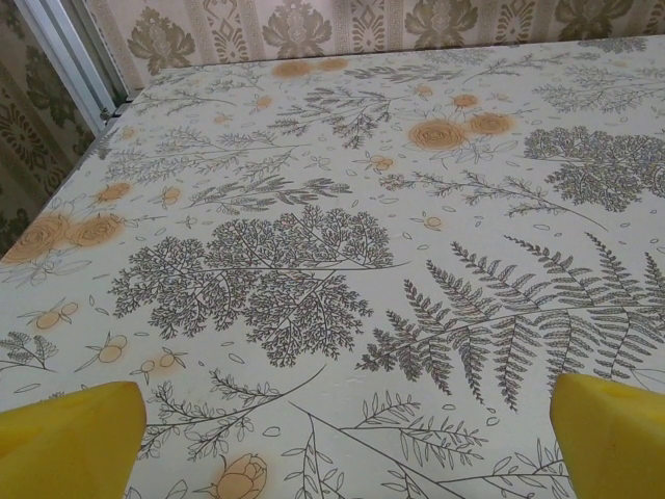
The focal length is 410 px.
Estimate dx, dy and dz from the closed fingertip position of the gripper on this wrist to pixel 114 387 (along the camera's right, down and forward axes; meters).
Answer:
(-0.049, -0.005, -0.008)

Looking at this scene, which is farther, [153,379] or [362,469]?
[153,379]

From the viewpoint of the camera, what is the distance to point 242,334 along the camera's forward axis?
0.19m

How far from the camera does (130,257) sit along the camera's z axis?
238 mm

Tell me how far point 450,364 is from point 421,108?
22.2 centimetres

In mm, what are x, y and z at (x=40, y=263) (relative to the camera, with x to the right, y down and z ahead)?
(-178, 8, 241)

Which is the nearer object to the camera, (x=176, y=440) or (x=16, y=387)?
(x=176, y=440)

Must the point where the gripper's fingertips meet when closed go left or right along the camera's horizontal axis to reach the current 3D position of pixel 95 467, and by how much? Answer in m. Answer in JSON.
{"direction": "left", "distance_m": 0.049}

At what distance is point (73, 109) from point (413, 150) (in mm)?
354

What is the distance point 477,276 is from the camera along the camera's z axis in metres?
0.20

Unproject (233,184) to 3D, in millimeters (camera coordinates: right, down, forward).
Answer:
(-70, -45, 277)

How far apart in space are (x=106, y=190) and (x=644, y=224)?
13.39 inches

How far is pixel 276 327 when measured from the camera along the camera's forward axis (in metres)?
0.20

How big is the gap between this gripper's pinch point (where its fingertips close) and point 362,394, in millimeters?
80

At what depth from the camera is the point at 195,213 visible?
0.26 meters

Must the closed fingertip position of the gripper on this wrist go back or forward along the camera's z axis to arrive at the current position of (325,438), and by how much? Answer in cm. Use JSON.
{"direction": "forward", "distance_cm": 6.5}

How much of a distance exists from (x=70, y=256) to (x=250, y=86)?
22.4 cm

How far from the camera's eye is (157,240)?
24.5 cm

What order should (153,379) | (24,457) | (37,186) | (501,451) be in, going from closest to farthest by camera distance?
(24,457) < (501,451) < (153,379) < (37,186)

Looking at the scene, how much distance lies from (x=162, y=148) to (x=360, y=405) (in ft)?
0.84

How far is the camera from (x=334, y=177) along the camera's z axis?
0.27 metres

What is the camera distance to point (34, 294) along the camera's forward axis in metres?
0.22

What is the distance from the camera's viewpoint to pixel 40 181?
364mm

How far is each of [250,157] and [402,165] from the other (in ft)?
0.36

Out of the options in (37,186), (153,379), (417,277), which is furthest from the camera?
(37,186)

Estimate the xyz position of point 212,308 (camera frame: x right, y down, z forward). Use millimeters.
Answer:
(-63, 30, 207)

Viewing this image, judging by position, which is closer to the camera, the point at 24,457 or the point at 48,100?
the point at 24,457
